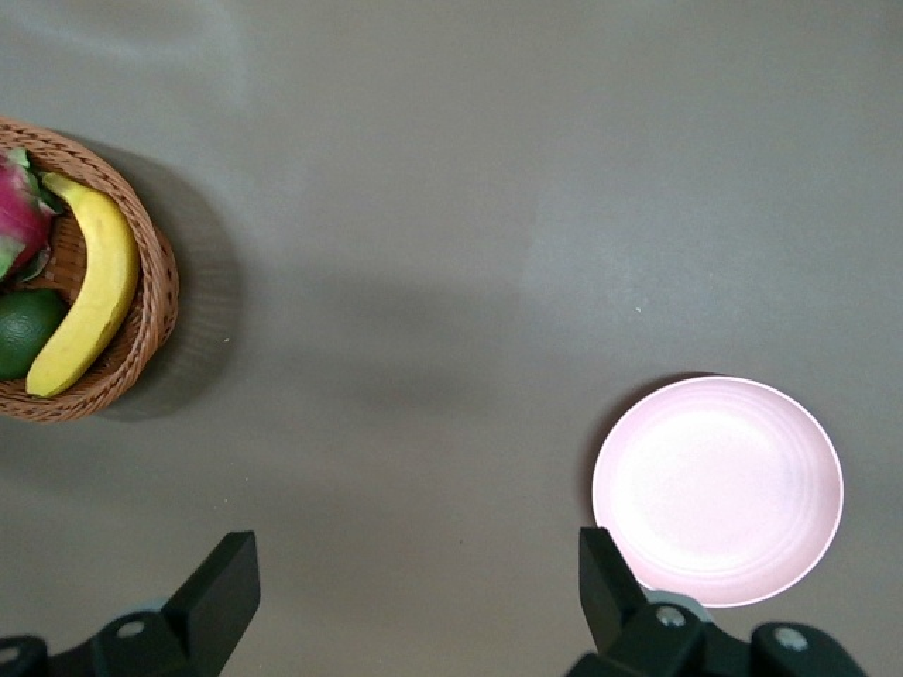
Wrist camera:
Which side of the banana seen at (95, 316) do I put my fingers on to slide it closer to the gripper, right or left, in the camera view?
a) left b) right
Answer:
a
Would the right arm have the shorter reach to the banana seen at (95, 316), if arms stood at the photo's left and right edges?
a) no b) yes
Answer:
a
